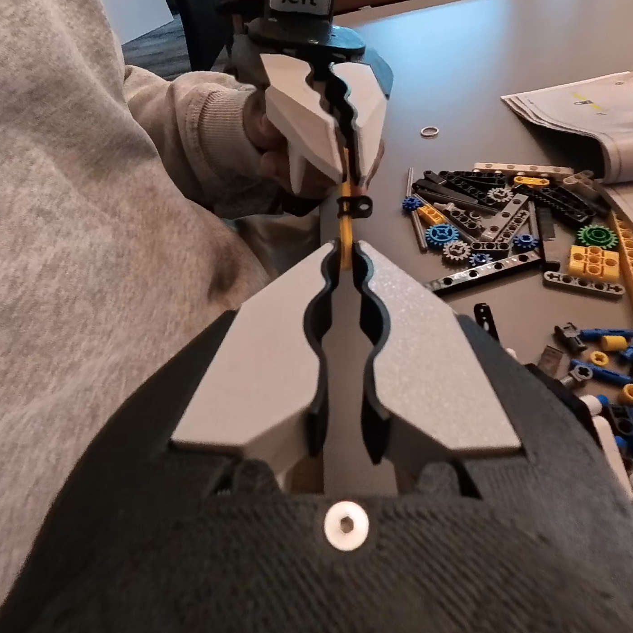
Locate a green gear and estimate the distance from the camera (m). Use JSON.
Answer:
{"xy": [595, 235], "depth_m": 0.205}

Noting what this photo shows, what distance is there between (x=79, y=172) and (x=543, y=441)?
25.7 cm

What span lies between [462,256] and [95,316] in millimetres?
202

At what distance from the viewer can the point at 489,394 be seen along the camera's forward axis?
73mm

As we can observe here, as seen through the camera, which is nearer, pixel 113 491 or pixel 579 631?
pixel 579 631

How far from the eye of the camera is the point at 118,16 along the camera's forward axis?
3.33 m

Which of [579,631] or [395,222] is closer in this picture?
[579,631]

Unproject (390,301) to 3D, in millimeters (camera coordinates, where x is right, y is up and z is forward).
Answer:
(21, 5, 97)

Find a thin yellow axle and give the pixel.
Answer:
(345, 235)

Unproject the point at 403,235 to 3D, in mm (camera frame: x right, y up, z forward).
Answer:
(63, 60, 249)

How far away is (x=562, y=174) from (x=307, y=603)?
0.967ft

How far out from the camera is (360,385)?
0.19 m

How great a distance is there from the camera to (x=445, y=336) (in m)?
0.09

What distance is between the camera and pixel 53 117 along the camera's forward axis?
19.9 centimetres

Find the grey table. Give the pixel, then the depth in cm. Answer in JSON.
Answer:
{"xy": [524, 29], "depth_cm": 40.8}

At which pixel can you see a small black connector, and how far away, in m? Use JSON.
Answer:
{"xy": [355, 207], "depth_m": 0.144}

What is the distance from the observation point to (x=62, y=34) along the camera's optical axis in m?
0.20

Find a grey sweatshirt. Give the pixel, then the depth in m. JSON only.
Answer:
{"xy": [33, 216], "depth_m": 0.182}

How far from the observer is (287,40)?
0.19 metres

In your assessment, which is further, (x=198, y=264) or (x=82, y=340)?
(x=198, y=264)

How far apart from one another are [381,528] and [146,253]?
0.20 meters

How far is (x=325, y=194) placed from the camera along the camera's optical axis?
26.9 cm
